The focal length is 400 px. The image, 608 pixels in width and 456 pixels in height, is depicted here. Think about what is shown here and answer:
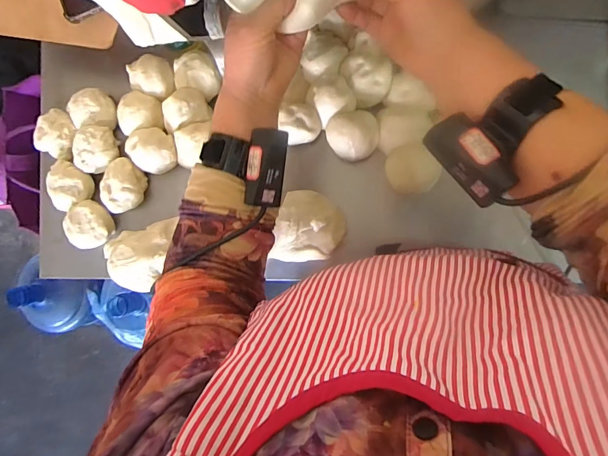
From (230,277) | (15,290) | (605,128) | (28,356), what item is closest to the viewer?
(605,128)

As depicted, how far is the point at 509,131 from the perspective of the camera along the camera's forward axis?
0.293 meters

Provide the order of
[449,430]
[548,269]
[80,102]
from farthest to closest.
[80,102] → [548,269] → [449,430]

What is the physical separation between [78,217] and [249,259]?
336 mm

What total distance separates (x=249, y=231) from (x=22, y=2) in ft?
1.592

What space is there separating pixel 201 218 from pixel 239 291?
76mm

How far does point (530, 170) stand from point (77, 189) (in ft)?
1.918

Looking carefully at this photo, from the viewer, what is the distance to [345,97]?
0.526 m

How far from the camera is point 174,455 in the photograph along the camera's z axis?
20.1 cm

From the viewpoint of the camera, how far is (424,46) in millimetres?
328

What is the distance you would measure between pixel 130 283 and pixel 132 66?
313 millimetres

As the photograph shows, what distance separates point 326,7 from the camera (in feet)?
1.167

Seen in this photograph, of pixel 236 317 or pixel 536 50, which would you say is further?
pixel 536 50

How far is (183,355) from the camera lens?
0.915 feet

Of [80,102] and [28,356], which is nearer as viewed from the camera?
[80,102]

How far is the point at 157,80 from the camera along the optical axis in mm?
577

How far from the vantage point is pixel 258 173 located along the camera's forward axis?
14.03 inches

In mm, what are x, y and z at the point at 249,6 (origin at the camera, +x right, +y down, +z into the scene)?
(-50, -203, 368)

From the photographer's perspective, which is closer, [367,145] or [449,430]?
[449,430]

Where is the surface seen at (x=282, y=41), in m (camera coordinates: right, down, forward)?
(-0.020, -0.175, 0.376)

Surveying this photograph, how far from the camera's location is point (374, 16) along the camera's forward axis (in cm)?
37.8

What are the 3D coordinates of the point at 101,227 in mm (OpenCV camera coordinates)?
(-298, -1, 591)

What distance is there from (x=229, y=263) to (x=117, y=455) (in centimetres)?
18.6
